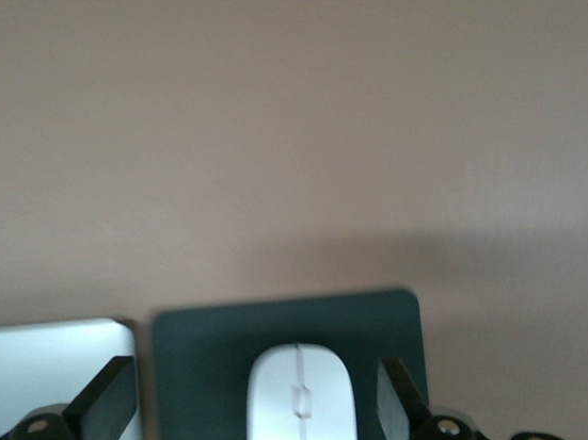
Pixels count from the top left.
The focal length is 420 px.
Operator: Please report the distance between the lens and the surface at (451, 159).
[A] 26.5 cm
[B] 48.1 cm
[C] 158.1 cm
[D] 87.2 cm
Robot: [A] 26.5 cm
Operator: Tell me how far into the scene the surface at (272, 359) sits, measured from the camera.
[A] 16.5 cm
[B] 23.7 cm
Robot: [B] 23.7 cm
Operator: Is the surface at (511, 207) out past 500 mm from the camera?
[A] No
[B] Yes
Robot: [A] No
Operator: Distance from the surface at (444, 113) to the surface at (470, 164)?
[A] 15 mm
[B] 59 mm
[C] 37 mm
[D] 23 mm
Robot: [C] 37 mm
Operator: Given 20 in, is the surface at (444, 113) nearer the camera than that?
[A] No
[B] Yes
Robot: [B] Yes
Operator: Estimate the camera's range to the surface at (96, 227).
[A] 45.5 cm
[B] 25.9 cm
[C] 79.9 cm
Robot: [B] 25.9 cm
